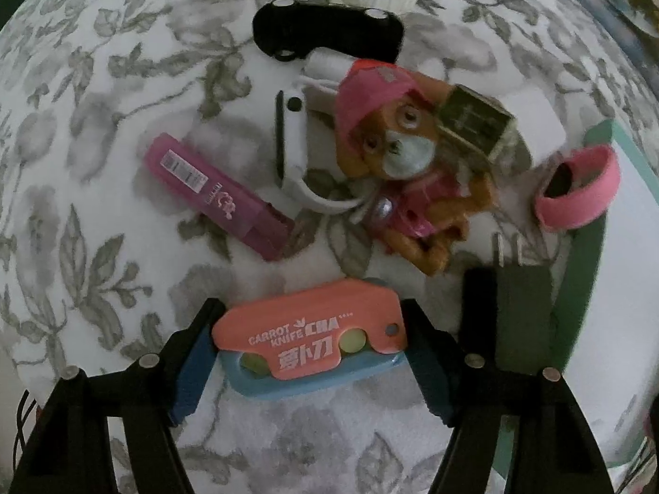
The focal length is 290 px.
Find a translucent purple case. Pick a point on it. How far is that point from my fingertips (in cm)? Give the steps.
Where the fingertips would meet: pixel (308, 303), depth ≈ 13.1 cm
Translucent purple case: pixel (211, 191), depth ≈ 11.6 cm
Ahead = object depth − fingertip depth = 11.6 − 13.1 = -1.5 cm
Right of the fingertips ≈ -4.0 cm
Down from the fingertips ≈ -5.0 cm
Total distance = √(ahead² + right² + down²) = √((-1.5)² + (-4.0)² + (-5.0)²) = 6.6 cm
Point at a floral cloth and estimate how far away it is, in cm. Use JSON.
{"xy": [74, 168], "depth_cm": 13.0}
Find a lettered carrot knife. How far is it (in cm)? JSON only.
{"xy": [305, 333], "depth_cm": 9.2}
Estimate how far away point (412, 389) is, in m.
0.12
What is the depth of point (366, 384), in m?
0.12
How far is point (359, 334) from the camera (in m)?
0.09
